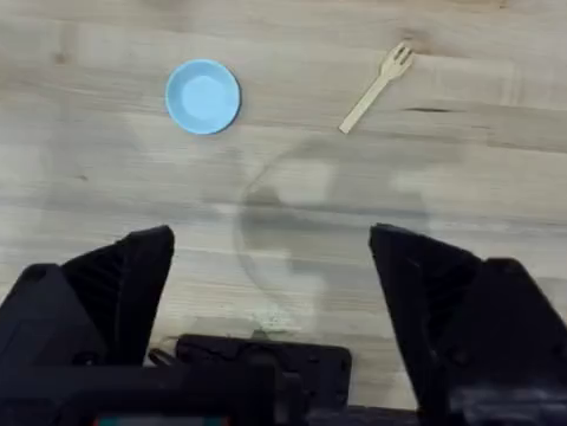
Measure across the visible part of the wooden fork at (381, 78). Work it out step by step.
Real span ≈ 10.3 cm
Endpoints: (344, 119), (411, 47)
Span in the image = sqrt((411 - 344)^2 + (119 - 47)^2) = 98 px
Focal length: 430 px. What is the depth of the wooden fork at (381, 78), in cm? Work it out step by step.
Depth = focal length * real span / span in the image = 430 * 10.3 / 98 = 45.2 cm
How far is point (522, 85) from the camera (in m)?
0.468
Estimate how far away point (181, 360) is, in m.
0.490
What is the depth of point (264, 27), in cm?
46.2
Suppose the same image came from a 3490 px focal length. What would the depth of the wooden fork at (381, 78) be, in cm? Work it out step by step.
Depth = focal length * real span / span in the image = 3490 * 10.3 / 98 = 366.8 cm
